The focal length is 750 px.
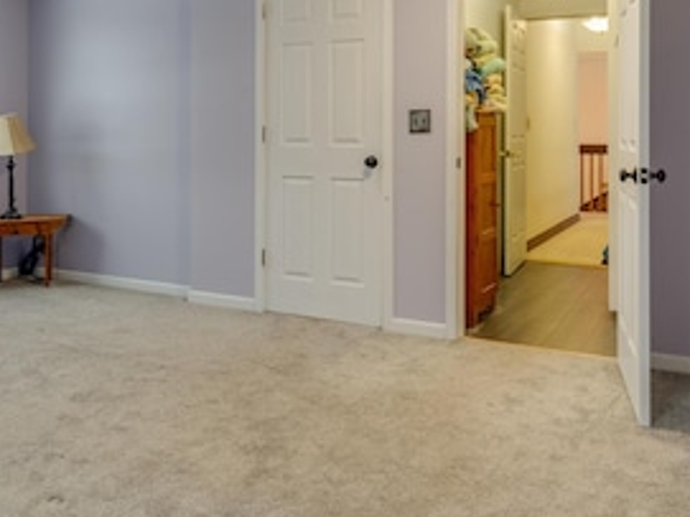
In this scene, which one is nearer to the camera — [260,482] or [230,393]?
[260,482]

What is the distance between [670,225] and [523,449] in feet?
4.67

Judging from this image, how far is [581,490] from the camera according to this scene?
2468 millimetres

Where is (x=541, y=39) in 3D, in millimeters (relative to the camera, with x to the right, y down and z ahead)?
(1797, -2037, 6842)

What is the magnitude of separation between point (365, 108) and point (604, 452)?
7.15ft

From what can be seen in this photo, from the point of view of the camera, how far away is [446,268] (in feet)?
13.2

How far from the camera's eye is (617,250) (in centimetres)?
396

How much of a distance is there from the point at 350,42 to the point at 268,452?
2.40 metres

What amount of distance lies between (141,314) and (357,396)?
71.2 inches

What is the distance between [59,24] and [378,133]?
271 centimetres

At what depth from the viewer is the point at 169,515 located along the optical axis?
2225mm

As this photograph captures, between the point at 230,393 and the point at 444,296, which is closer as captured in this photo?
the point at 230,393

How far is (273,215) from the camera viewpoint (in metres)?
4.51

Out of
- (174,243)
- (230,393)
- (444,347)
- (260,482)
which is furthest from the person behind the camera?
(174,243)

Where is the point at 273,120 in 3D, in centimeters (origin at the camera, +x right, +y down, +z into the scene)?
(-44, -84, 442)

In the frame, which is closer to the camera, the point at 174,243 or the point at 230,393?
the point at 230,393

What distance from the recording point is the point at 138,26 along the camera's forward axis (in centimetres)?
488

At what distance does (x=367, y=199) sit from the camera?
423 centimetres

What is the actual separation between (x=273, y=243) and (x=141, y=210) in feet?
3.78

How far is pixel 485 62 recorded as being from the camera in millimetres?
4350

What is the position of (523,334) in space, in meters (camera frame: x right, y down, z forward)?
(0.94, 0.38, 4.23)

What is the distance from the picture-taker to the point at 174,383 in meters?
3.31

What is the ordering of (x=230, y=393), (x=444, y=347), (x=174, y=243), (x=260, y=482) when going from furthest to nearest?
(x=174, y=243)
(x=444, y=347)
(x=230, y=393)
(x=260, y=482)
